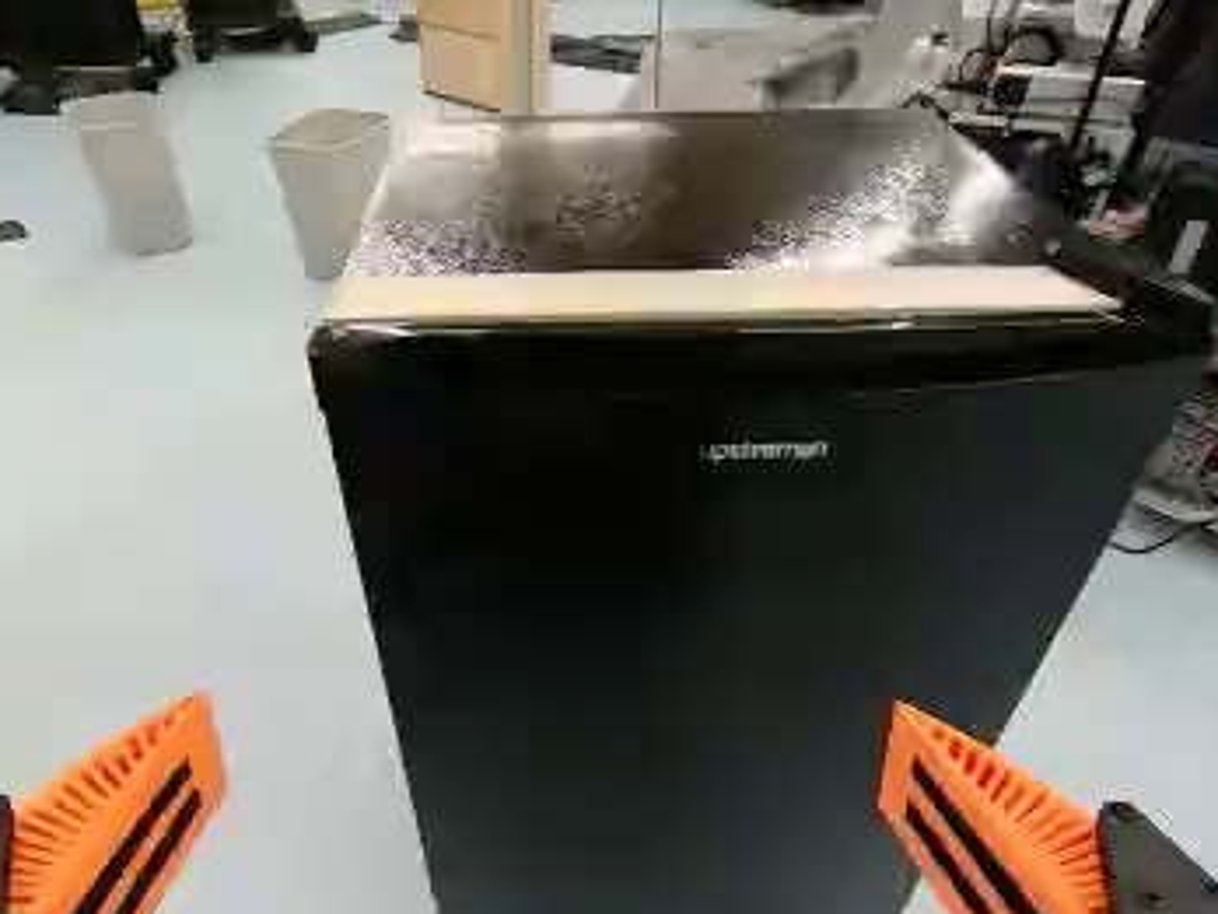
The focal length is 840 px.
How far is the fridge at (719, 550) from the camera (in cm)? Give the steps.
Actual size ≈ 45.8 cm
Endpoints: (358, 562), (1106, 538)
Apparent size = √((1106 - 358)² + (562 - 538)²) = 748 px
Depth = focal length × actual size / apparent size = 840 × 45.8 / 748 = 51.4 cm
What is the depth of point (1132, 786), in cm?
114.2
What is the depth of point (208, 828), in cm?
110.7
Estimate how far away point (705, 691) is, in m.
0.594
